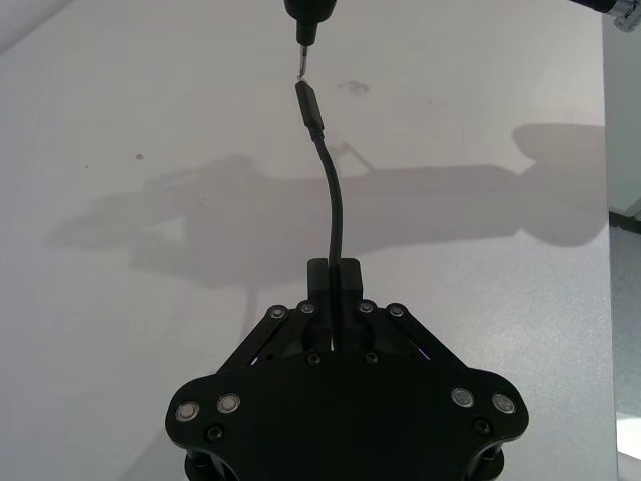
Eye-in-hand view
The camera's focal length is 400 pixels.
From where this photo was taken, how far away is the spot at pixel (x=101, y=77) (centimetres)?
34.5 centimetres, roughly.
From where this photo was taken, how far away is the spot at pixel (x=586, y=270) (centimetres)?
25.9 centimetres, roughly.
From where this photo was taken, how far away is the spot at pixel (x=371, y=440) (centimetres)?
9.4 centimetres, roughly.
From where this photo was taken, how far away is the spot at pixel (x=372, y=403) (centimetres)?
10.3 centimetres, roughly.
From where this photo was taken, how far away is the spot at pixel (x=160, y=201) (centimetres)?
27.7 centimetres, roughly.
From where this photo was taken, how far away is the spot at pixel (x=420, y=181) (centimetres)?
29.3 centimetres, roughly.
